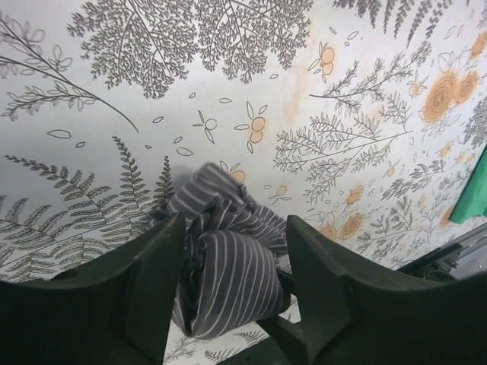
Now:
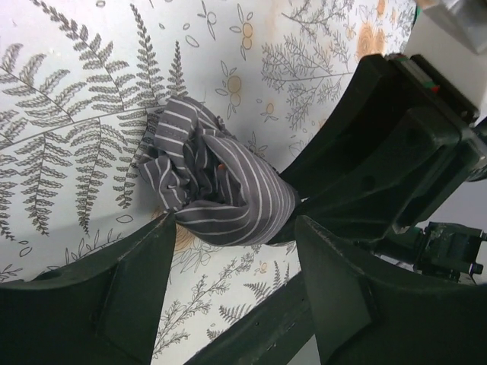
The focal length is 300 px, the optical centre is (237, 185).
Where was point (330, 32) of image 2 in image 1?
[383, 96]
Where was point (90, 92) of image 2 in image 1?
[72, 217]
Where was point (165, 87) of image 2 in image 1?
[151, 197]
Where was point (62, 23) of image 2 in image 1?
[42, 170]
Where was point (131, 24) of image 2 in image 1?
[113, 153]
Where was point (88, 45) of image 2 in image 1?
[69, 181]
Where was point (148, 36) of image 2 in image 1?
[132, 160]
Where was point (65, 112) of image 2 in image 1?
[48, 236]
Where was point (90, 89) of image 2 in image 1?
[72, 214]
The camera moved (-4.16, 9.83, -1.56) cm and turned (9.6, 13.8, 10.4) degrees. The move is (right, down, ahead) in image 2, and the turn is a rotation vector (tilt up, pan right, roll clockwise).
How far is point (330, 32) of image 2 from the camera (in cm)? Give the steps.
Same point in image 1: (383, 96)
Lens distortion: small
With the camera's turn undone = (383, 96) rotated by (-9.6, -13.8, -10.4) degrees = (286, 137)
Parallax in y = 137 - 32 = 105 px
Pixels from centre = 137 - 185 = -48 px
Depth = (focal length · move down - pixels from centre · move ahead) / parallax = (300 · 9.83 - (-48) · (-1.56)) / 105 = (2949 - 74.88) / 105 = 2874.12 / 105 = 27.4 cm
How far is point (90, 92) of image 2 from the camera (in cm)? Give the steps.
Same point in image 1: (72, 217)
Lens distortion: small
With the camera's turn undone = (72, 217) rotated by (-9.6, -13.8, -10.4) degrees = (-34, 325)
Parallax in y = 325 - 92 = 233 px
Pixels from centre = 325 - 185 = 140 px
Depth = (focal length · move down - pixels from centre · move ahead) / parallax = (300 · 9.83 - 140 · (-1.56)) / 233 = (2949 - (-218.4)) / 233 = 3167.4 / 233 = 13.6 cm
